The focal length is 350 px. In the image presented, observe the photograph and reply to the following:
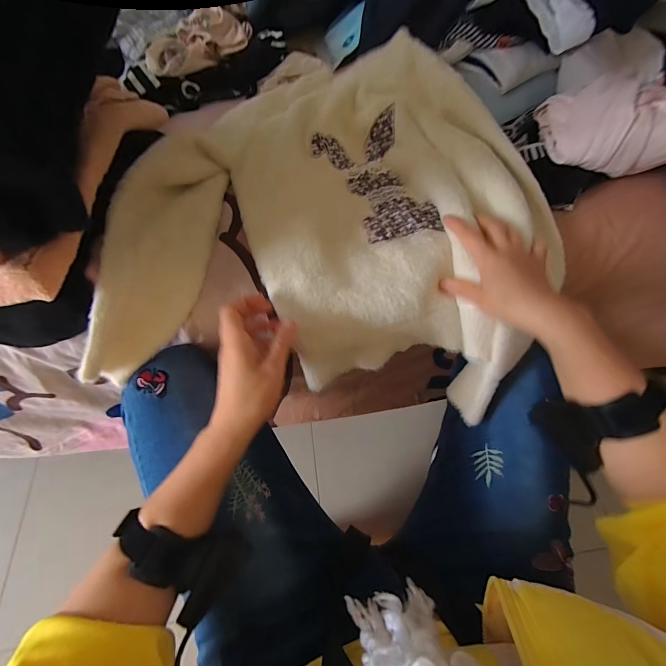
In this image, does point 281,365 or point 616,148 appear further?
point 616,148

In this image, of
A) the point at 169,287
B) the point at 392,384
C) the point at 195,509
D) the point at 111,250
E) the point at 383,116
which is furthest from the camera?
the point at 392,384

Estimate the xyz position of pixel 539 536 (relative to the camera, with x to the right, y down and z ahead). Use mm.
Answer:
(221, 217, 370)

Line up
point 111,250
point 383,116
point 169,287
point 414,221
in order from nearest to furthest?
1. point 111,250
2. point 169,287
3. point 414,221
4. point 383,116

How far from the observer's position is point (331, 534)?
0.421 m

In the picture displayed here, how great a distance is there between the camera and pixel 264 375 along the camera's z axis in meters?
0.323

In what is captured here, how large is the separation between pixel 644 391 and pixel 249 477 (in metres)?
0.379

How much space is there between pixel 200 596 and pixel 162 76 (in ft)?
2.188

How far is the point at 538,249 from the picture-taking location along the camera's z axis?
1.285ft

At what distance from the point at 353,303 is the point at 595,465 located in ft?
0.932

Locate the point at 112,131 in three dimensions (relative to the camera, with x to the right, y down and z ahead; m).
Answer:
(-0.249, -0.228, 0.393)

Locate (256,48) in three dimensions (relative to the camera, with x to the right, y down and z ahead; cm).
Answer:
(-12.5, -46.5, 56.8)

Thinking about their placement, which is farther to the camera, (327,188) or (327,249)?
(327,188)

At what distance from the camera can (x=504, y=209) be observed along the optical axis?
41.6cm

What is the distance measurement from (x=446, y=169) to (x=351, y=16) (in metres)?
0.467

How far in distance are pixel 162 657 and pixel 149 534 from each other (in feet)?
0.286

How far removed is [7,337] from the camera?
342 millimetres

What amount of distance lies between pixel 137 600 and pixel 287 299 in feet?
0.952

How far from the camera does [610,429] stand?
1.016 feet

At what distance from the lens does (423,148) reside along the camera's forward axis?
1.548 feet

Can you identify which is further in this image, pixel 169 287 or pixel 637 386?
pixel 169 287

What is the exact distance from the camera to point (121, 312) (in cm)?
34.4

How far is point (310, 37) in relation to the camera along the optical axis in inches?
27.55
